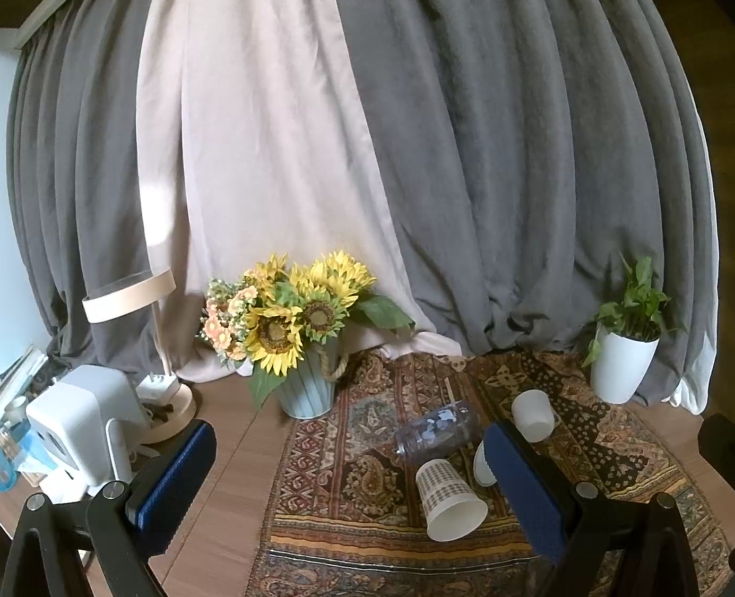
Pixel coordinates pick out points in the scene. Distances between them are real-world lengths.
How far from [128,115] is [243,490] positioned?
0.775 meters

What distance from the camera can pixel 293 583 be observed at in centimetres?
25.3

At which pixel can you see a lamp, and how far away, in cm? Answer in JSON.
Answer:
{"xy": [162, 387], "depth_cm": 54.7}

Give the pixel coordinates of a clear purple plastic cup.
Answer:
(438, 427)

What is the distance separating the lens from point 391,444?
18.89 inches

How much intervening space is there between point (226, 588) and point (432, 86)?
2.442 ft

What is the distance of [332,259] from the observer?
20.97 inches

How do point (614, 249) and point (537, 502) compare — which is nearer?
point (537, 502)

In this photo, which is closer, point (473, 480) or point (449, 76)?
point (473, 480)

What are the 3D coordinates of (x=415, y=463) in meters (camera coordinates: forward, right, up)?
(0.413, 0.070, -0.228)

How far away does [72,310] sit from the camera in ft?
2.091

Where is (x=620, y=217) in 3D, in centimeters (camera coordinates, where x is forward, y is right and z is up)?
(46.6, 47.6, 16.5)

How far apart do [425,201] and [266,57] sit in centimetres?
39.6

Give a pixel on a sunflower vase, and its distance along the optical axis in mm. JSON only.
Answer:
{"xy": [309, 387], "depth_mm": 519}

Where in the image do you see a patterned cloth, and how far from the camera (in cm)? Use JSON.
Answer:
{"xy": [353, 562], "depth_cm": 28.4}

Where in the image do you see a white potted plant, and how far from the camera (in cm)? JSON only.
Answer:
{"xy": [622, 366], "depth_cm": 46.1}

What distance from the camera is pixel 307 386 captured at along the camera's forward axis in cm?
51.6

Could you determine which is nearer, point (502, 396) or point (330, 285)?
point (330, 285)

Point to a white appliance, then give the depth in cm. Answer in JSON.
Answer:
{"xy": [83, 430], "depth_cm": 27.2}

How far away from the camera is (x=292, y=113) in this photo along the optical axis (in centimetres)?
49.5

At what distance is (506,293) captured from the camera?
1.954 ft

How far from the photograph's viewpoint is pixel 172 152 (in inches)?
20.60

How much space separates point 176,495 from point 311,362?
43.2cm
